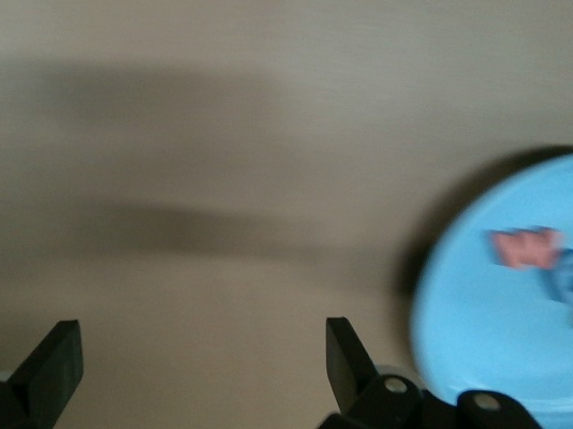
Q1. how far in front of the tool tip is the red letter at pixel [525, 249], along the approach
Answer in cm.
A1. 8.4 centimeters ahead.

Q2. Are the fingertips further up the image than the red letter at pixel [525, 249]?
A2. No.

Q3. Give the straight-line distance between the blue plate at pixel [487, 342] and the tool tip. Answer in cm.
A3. The gap is 21.3 centimeters.

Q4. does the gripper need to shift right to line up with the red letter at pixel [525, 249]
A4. Yes

